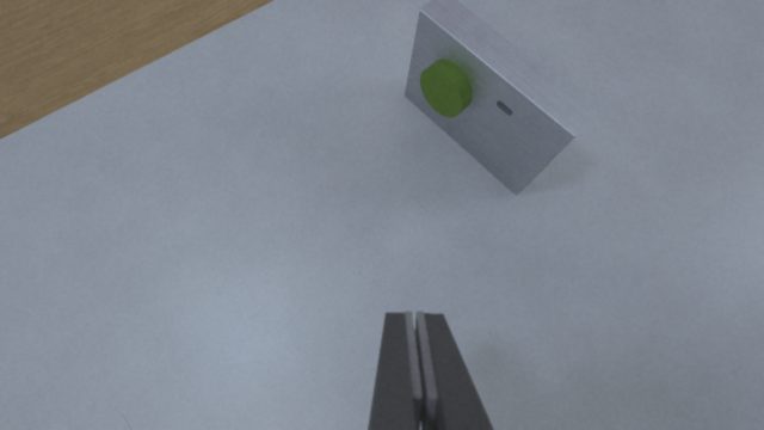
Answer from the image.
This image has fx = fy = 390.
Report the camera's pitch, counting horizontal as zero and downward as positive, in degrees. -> 70
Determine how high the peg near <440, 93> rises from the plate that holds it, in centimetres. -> 0.9
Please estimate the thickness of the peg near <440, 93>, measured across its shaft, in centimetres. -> 3.2
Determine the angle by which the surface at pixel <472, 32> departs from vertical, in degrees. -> 90
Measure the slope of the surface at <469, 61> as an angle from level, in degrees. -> 90
